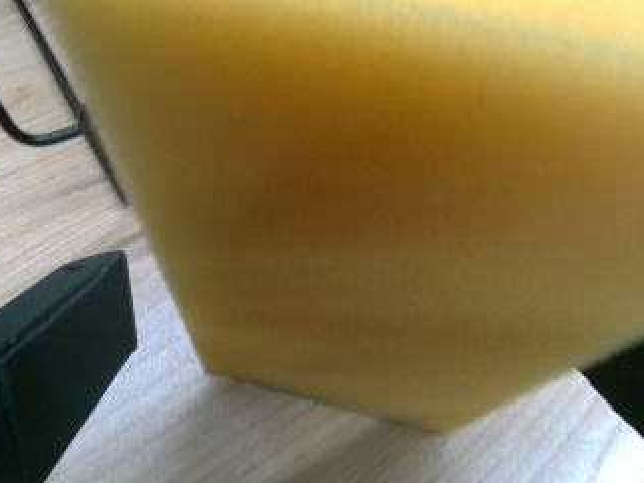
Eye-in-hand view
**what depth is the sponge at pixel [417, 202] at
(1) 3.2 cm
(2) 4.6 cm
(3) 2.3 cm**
(2)

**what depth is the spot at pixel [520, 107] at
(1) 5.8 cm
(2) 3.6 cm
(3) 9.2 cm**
(2)

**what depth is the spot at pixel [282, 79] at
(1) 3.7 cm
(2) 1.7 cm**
(1)

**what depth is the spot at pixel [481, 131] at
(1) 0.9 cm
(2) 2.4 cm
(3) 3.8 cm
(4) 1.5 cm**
(3)

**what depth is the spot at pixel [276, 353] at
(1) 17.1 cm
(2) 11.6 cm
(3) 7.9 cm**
(3)

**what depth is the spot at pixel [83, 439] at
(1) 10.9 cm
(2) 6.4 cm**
(1)

